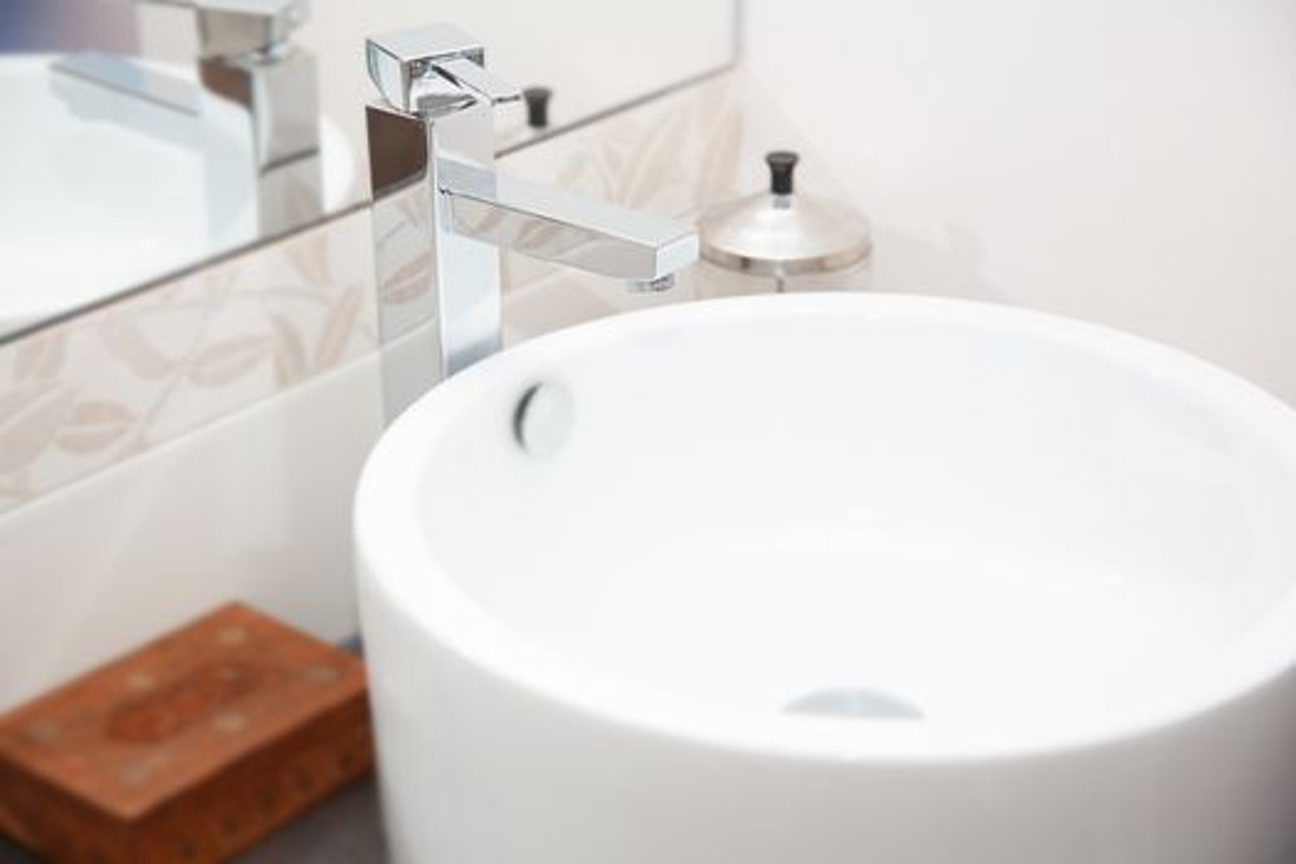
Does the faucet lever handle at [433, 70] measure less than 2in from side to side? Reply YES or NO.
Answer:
YES
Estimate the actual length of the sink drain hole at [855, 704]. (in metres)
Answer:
Roughly 0.062m at its longest.
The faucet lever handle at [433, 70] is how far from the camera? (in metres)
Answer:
It's about 1.210m away.
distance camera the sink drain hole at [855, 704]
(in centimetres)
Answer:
The camera is 128.5cm from the sink drain hole at [855, 704].
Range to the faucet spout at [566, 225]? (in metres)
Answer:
It's 1.223m away.
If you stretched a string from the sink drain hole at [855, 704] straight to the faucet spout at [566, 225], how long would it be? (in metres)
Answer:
Looks like 0.260m.
